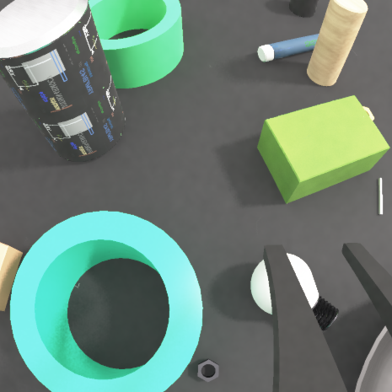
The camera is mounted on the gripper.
- Checking alignment with the can at pixel (x=58, y=74): does the arm go left or right?
- Left!
- From the fingertips, how far forward (along the gripper axis) is the nut at pixel (x=211, y=376)?
- 2.5 centimetres along the approach axis.
- left or right of the gripper, the driver bit at pixel (x=380, y=195)?
- Going by the photo, right.
- distance left right from fingers to the nut at pixel (x=211, y=376)?
- 3.2 centimetres left, roughly.
- How far forward until the jaws are level with the driver bit at pixel (x=380, y=195)?
- 11.4 centimetres ahead.
- Up or down, in the image from the gripper's camera, to point the fingers at the can at pixel (x=58, y=74)?
- Up, in its own frame.
- Forward distance along the gripper's axis, fingertips to the can at pixel (x=58, y=74)?
- The can at pixel (x=58, y=74) is 7.7 centimetres ahead.
